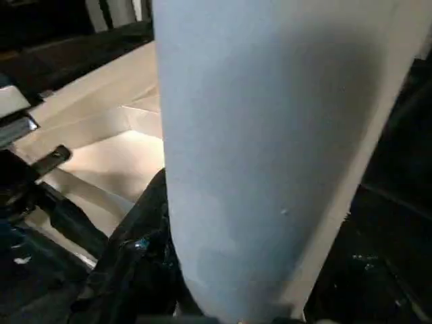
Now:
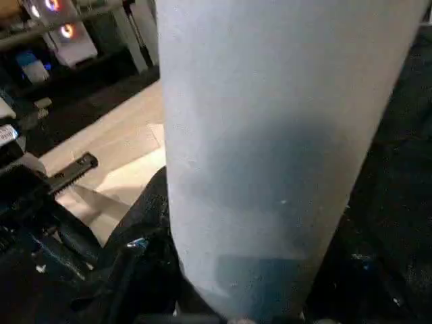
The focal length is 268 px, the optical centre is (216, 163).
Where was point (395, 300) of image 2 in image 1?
on the gripper
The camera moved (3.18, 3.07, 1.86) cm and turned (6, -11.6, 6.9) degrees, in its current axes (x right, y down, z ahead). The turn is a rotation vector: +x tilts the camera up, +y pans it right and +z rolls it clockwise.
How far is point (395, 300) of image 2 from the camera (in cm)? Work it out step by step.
In image 1: it moves with the camera, so can't triangulate
Depth ≈ 5.8 cm
